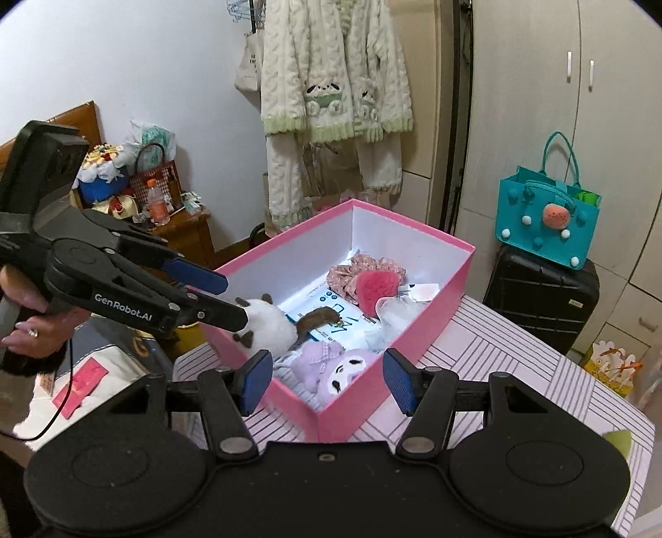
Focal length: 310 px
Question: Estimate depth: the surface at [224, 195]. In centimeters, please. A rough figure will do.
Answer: 141 cm.

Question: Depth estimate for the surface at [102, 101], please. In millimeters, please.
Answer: 795 mm, roughly.

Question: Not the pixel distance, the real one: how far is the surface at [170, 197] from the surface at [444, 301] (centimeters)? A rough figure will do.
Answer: Around 104 cm, point to point.

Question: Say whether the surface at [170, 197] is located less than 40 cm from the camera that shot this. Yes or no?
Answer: no

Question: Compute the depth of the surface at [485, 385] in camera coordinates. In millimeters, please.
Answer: Maybe 90 mm.

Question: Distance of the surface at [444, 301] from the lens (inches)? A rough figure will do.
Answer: Roughly 12 in from the viewpoint.

